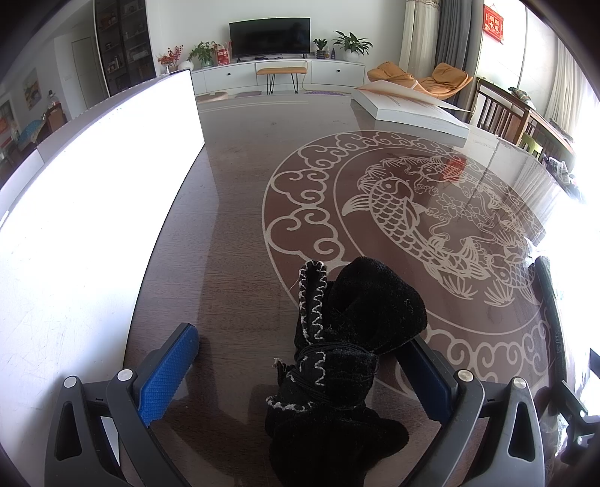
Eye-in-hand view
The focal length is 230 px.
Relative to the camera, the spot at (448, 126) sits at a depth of 29 centimetres.
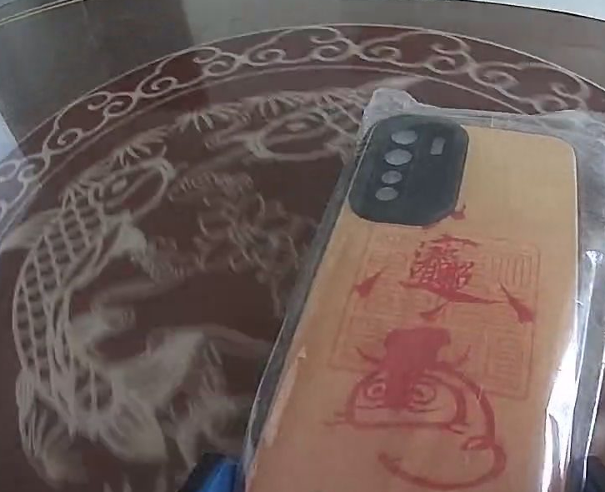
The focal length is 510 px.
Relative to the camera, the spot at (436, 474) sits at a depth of 9 centimetres.
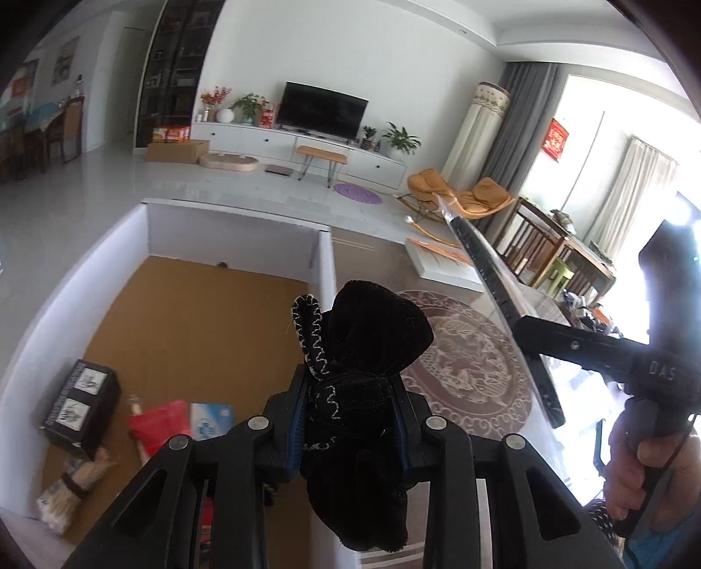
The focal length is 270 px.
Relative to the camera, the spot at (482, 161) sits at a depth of 236 centimetres.
